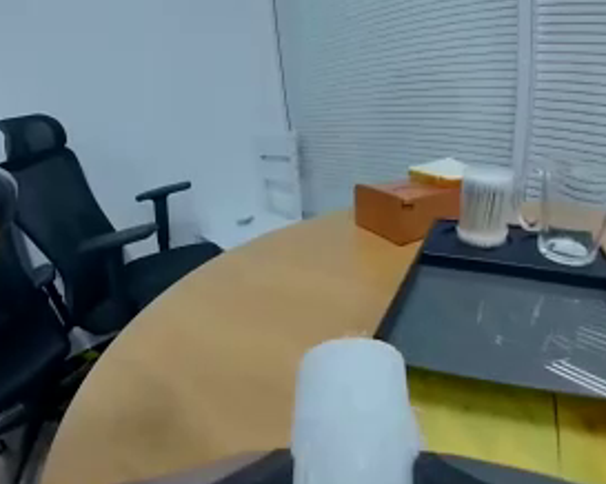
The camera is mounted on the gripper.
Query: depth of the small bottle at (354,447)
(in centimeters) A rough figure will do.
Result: 9 cm.
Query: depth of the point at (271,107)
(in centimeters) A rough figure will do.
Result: 164 cm.
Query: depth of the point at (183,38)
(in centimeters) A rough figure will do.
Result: 145 cm.
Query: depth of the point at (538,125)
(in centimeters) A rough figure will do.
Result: 69 cm.
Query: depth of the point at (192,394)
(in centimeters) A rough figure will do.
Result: 30 cm.
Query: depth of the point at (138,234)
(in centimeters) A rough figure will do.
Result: 95 cm.
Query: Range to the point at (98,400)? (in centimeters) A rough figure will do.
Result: 30 cm.
